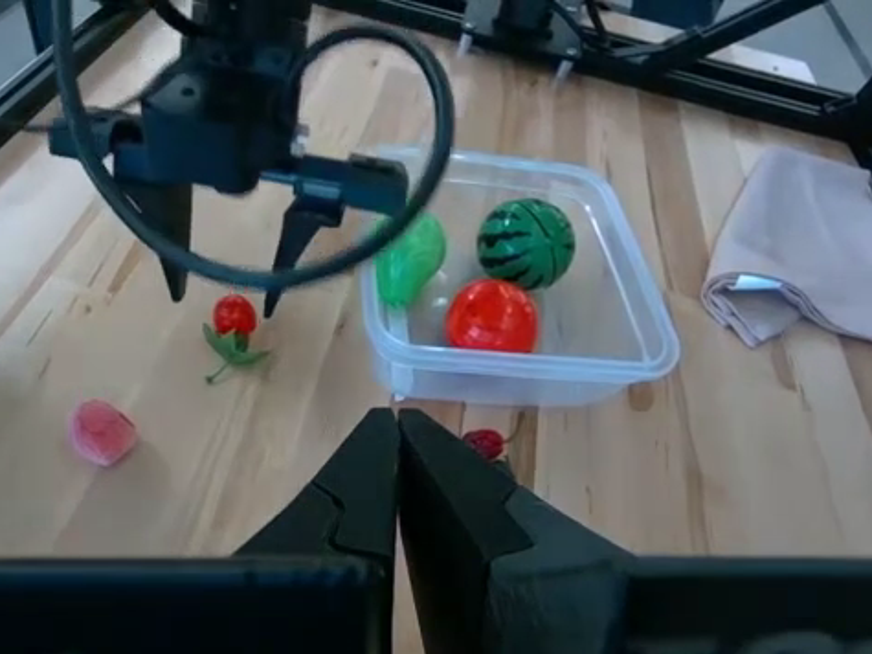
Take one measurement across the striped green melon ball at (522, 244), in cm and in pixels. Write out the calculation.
Real span ≈ 5.9 cm
Endpoints: (478, 244), (575, 244)
Apparent span = 575 - 478 = 97 px
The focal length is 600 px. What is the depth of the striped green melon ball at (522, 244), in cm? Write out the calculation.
Depth = focal length * real span / apparent span = 600 * 5.9 / 97 = 36.5 cm
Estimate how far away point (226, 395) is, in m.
0.33
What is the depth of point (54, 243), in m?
0.38
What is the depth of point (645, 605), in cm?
3.5
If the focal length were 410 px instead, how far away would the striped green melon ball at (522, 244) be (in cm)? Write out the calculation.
Depth = focal length * real span / apparent span = 410 * 5.9 / 97 = 24.9 cm
